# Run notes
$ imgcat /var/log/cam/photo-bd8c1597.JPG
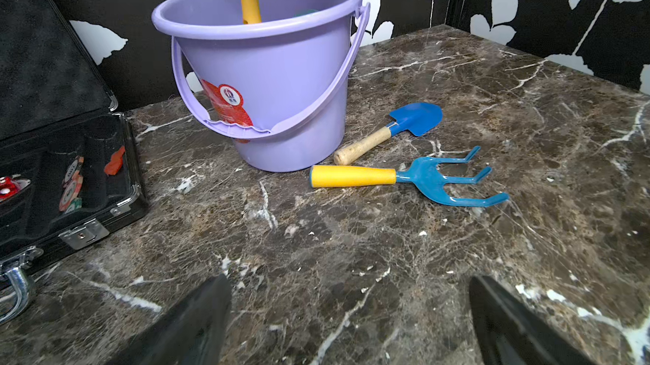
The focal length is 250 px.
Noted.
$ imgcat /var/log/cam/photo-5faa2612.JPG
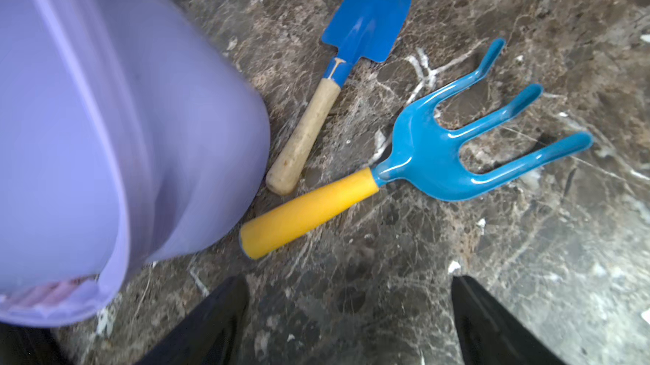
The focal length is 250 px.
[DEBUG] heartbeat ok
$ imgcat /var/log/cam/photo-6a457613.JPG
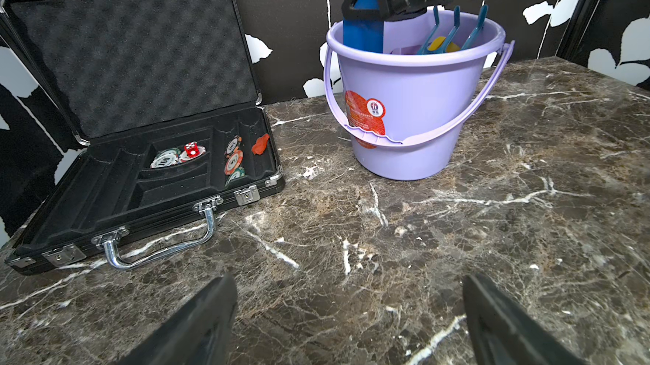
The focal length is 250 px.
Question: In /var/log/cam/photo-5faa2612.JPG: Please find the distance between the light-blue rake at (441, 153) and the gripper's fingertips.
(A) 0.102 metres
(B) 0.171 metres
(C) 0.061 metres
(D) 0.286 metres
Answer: A

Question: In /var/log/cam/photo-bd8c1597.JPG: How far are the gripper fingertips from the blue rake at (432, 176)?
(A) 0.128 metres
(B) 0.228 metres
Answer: B

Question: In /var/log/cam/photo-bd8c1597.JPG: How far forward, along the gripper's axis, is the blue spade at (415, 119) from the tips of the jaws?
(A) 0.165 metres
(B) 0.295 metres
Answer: B

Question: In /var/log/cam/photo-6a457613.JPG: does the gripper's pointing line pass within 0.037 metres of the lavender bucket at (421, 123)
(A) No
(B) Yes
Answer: A

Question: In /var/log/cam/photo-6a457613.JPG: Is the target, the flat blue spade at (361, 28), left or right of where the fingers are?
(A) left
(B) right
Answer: B

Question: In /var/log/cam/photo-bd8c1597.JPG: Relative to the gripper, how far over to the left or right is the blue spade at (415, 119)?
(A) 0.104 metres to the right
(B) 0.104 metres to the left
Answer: A

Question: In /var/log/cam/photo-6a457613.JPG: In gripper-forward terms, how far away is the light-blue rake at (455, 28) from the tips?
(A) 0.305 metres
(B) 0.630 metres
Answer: A

